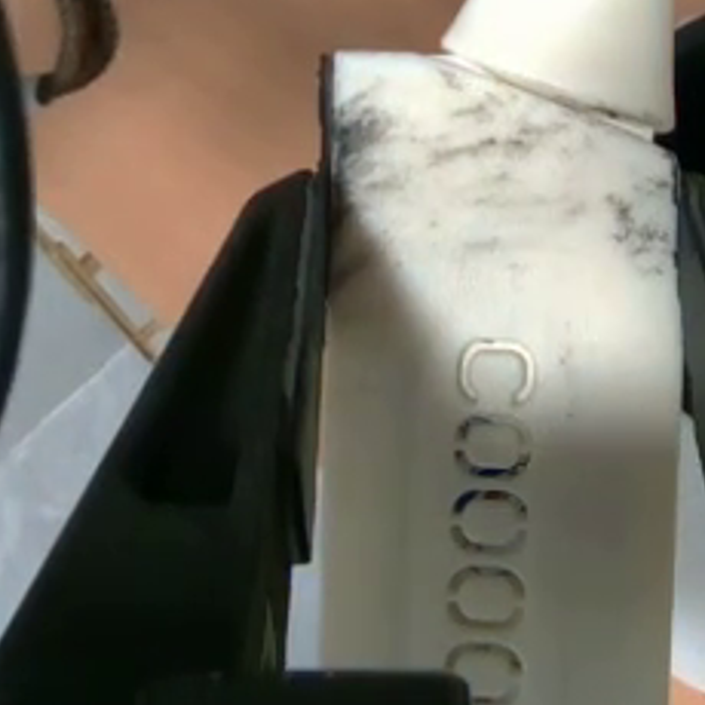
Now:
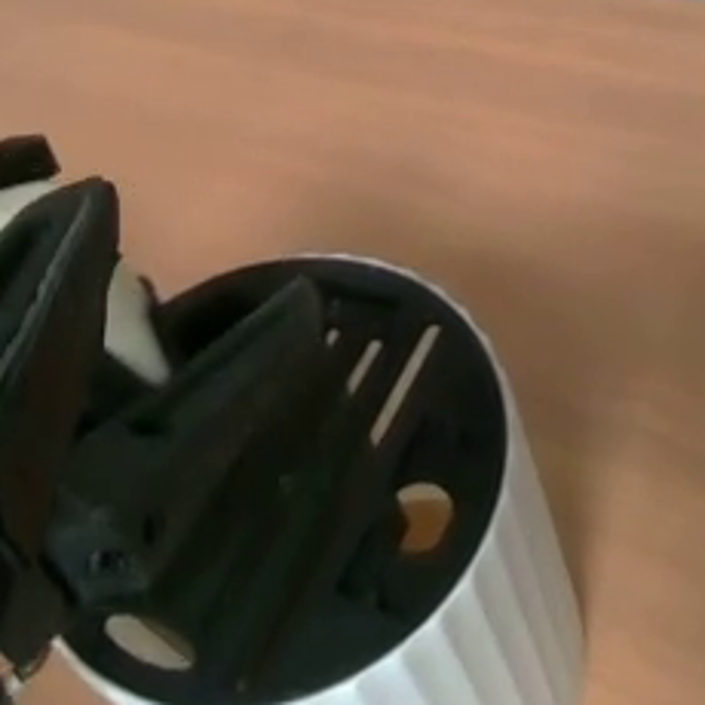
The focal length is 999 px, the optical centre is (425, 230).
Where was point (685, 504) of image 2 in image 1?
out of view
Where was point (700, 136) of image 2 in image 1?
out of view
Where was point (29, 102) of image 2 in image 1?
out of view
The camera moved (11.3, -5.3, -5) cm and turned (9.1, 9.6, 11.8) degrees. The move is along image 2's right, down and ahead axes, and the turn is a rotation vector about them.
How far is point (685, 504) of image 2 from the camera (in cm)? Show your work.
In image 1: out of view, so can't triangulate
Depth ≈ 47.7 cm
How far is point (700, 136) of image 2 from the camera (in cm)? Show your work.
In image 1: out of view, so can't triangulate
Depth ≈ 64.9 cm
